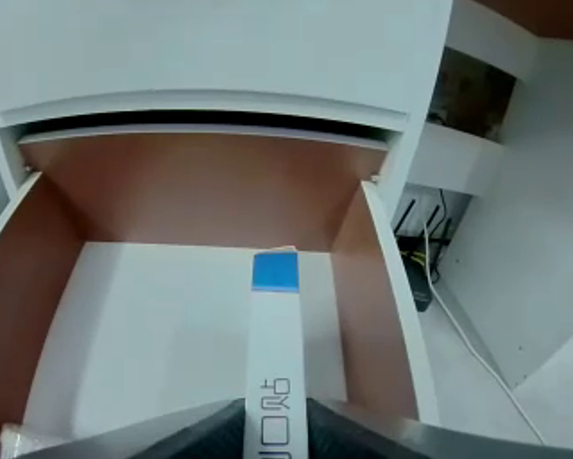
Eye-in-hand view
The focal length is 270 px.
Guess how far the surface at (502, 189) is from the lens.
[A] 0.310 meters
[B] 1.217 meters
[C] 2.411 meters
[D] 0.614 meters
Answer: D
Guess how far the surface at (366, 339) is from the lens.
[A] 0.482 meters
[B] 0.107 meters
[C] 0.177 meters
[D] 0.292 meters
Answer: C
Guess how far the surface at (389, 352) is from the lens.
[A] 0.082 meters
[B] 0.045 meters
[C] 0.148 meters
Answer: C
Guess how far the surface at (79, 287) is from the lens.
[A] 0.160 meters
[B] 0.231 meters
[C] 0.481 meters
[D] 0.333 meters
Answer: B
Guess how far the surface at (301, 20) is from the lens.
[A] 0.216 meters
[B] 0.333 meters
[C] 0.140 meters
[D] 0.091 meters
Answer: C
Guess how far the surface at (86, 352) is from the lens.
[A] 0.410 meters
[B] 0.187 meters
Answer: B
